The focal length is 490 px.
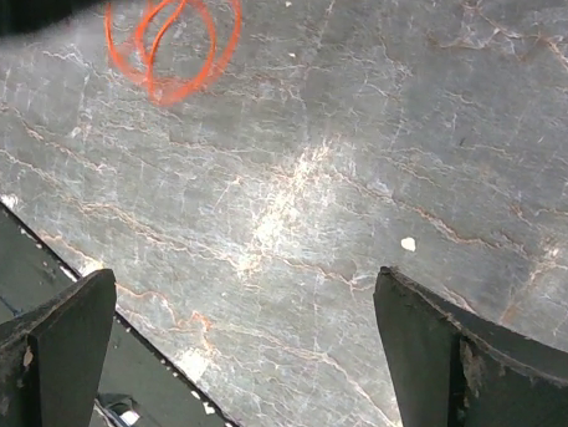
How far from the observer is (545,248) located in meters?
0.22

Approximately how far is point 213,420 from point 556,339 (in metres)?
0.19

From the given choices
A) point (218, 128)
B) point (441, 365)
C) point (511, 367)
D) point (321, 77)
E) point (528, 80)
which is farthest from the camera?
point (218, 128)

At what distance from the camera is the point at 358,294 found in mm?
251

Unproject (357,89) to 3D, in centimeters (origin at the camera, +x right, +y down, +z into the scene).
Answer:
(3.6, -6.1, 24.2)

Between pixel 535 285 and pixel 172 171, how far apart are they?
0.20 metres

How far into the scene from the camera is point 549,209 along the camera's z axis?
0.21m

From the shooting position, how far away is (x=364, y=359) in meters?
0.25

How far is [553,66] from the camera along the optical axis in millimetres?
210

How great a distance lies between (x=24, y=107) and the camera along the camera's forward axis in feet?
1.09

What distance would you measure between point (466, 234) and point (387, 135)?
2.34 inches

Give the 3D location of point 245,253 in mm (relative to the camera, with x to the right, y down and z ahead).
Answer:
(-22, 23, 275)

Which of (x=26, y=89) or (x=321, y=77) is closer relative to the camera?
(x=321, y=77)

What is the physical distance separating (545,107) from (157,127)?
0.20 metres

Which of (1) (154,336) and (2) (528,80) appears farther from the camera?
(1) (154,336)

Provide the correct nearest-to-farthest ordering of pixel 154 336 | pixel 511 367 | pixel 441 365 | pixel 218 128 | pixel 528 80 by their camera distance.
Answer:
pixel 511 367 → pixel 441 365 → pixel 528 80 → pixel 218 128 → pixel 154 336

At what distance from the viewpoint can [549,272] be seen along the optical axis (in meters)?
0.22

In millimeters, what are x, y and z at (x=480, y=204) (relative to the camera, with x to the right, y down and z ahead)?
(88, -4, 225)

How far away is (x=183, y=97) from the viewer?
28.1 cm

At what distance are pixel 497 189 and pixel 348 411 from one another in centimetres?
13.6

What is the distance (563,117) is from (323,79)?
0.11m

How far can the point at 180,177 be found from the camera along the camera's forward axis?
0.941ft

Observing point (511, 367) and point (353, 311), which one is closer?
point (511, 367)
